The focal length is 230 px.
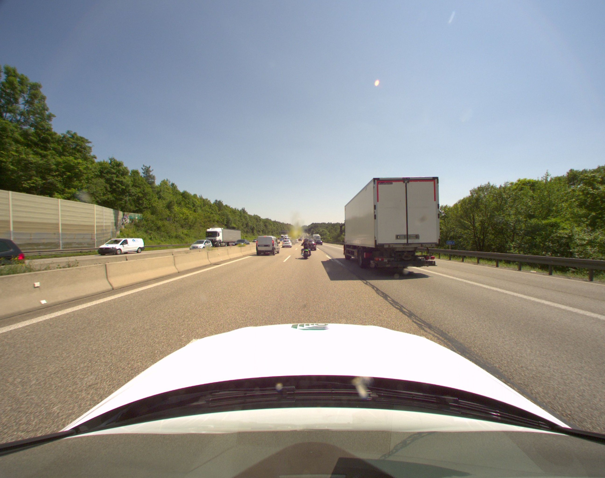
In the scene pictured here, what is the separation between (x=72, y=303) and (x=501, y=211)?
24364 mm

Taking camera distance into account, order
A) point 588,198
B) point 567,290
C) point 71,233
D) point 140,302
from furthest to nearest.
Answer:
point 71,233 > point 588,198 > point 567,290 > point 140,302

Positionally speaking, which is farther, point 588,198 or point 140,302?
point 588,198

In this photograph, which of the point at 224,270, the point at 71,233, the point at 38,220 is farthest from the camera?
the point at 71,233

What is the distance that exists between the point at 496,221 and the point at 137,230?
5707cm

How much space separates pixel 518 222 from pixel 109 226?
50452 millimetres

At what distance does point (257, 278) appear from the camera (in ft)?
29.1

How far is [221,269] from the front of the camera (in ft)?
39.5

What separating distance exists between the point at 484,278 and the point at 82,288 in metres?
13.0

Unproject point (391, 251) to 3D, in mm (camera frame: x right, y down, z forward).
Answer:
(3598, 602, 9615)

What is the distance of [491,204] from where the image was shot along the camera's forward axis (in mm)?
18164

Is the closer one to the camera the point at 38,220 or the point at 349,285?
the point at 349,285

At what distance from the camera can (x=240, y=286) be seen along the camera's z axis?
24.5ft

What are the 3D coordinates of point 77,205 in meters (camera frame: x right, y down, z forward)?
(-26.48, -3.70, 26.15)

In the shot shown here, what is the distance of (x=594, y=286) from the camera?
691 cm

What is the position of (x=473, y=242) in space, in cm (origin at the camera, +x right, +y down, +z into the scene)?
(1591, 48, 2154)

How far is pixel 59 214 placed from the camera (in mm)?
24156

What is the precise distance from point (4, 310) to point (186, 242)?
180 ft

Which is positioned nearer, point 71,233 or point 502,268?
point 502,268

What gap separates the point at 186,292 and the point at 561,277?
13.4 m

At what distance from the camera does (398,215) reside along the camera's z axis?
8.58 meters

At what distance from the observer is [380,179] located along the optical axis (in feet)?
27.4

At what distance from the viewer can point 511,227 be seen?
17778mm
